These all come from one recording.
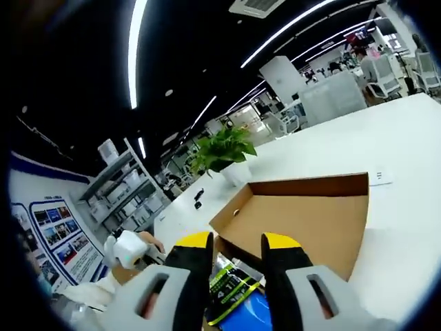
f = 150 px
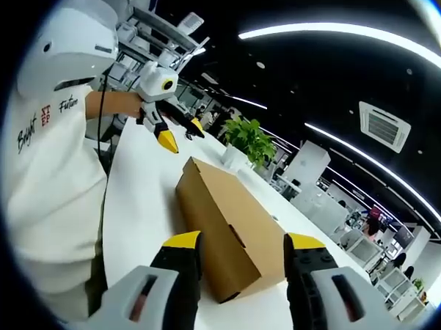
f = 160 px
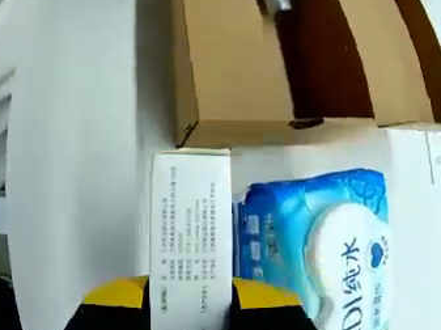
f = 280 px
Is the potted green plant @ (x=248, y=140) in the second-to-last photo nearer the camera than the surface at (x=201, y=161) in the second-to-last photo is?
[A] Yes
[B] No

[B] No

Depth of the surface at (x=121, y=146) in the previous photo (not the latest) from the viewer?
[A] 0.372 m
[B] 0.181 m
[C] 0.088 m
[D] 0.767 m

[A] 0.372 m

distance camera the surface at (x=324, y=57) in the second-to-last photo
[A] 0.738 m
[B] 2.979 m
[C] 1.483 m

[C] 1.483 m

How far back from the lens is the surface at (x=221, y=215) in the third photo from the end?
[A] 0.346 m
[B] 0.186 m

[A] 0.346 m

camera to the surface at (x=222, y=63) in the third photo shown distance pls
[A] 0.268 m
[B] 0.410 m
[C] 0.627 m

[A] 0.268 m

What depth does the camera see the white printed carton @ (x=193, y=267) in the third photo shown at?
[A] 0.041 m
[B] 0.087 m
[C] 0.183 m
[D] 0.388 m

[B] 0.087 m

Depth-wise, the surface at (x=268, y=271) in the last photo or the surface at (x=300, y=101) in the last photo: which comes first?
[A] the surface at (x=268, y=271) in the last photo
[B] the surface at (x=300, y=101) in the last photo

[A] the surface at (x=268, y=271) in the last photo

